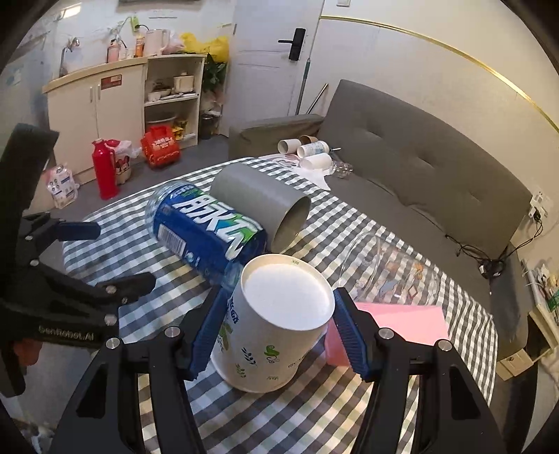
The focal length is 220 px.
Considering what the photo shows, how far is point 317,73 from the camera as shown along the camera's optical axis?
1035 mm

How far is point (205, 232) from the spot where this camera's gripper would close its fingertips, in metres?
0.07

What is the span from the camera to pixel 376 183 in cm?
95.8

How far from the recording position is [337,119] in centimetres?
99.3

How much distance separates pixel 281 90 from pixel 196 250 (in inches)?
59.47

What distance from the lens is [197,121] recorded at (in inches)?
60.35

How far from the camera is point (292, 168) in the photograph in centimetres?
87.6

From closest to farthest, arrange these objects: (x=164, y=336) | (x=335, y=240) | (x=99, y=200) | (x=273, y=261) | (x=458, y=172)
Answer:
(x=164, y=336) → (x=273, y=261) → (x=335, y=240) → (x=458, y=172) → (x=99, y=200)

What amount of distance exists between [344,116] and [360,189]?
0.43 metres

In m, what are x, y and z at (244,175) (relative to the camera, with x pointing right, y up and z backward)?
(-0.037, 0.063, -0.223)

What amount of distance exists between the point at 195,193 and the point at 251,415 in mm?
192

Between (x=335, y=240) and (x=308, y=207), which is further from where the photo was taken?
(x=335, y=240)

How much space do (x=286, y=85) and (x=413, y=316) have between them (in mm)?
1538

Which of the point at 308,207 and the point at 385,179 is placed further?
the point at 385,179

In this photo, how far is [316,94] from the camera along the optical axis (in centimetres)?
110.2

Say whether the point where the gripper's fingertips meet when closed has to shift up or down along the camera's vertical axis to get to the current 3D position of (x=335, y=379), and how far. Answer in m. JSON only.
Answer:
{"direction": "down", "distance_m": 0.085}

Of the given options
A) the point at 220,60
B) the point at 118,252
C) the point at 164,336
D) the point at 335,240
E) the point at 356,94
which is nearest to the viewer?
the point at 164,336

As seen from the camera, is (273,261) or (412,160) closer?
(273,261)

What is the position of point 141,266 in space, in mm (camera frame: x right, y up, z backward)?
(-141, -33, -187)

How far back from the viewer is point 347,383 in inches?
5.67

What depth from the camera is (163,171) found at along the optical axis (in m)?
1.28

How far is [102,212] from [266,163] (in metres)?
0.30

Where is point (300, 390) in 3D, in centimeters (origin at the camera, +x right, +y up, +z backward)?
(1.7, -12.3, -13.6)

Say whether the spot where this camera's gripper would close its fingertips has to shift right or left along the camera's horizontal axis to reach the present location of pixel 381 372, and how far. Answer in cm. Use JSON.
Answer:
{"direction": "right", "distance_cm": 3.4}

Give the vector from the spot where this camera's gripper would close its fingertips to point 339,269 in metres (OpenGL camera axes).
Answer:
(0.068, -0.003, -0.111)

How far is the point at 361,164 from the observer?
38.41 inches

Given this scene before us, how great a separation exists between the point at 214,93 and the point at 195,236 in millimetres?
2065
